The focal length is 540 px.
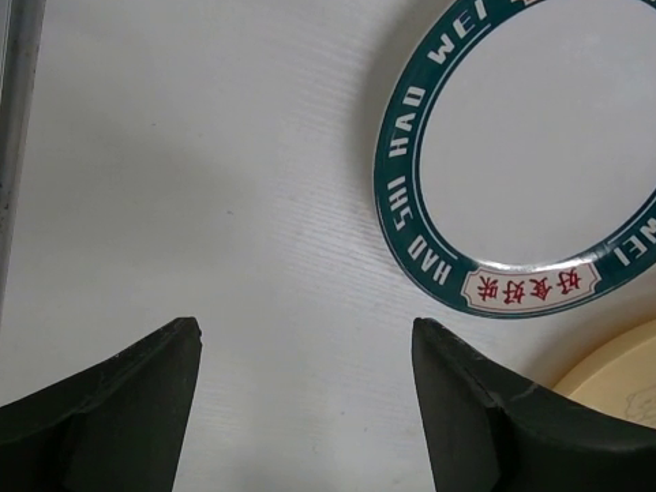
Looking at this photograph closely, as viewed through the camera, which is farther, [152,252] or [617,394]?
[617,394]

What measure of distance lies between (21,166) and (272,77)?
11.1 centimetres

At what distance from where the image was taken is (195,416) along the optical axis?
1.002 ft

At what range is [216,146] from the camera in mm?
229

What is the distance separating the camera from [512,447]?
7.0 centimetres

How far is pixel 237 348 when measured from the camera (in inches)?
11.24

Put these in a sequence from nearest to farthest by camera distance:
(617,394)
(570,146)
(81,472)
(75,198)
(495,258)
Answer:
(81,472) < (75,198) < (570,146) < (495,258) < (617,394)

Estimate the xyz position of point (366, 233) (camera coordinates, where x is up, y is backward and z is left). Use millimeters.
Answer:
(6, -263, -19)

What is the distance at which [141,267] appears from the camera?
25.3 cm

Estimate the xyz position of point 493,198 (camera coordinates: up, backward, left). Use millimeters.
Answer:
(23, -258, -79)

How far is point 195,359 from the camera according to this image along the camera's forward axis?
0.15 meters

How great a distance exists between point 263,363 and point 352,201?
0.11 metres

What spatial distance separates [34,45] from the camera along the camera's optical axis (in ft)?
0.66

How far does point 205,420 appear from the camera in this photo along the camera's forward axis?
309mm

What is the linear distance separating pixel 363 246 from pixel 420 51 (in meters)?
0.10

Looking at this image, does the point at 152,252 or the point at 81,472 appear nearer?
the point at 81,472

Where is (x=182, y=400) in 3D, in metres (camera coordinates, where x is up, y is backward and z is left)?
(-0.040, -0.135, 0.037)

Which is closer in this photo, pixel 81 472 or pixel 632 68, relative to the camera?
pixel 81 472

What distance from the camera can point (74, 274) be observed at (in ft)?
0.82

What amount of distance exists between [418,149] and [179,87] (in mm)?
103

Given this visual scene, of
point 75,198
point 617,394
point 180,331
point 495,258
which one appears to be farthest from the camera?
point 617,394

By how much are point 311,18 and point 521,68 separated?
9.1 centimetres

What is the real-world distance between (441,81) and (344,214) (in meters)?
0.07
